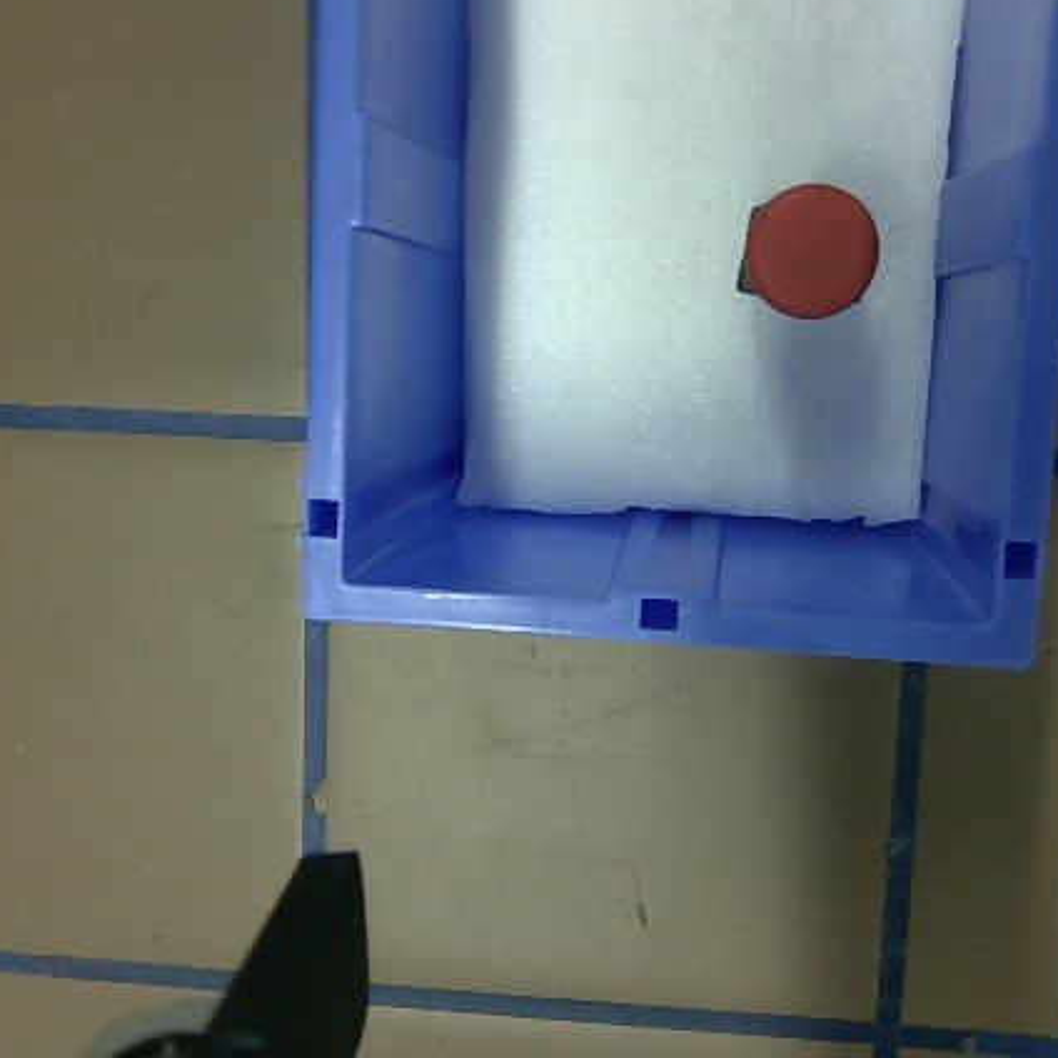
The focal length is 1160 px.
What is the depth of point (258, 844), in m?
0.482
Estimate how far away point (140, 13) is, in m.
0.446
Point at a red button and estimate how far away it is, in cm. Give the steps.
Position in the image: (814, 245)
Edge pixels: (812, 185), (812, 318)
Apparent size = 318 - 185 = 133 px
Physical size ~ 3.7 cm
Distance from the camera = focal length * physical size / apparent size = 1160 * 3.7 / 133 = 32.3 cm
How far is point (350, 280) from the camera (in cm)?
31.7
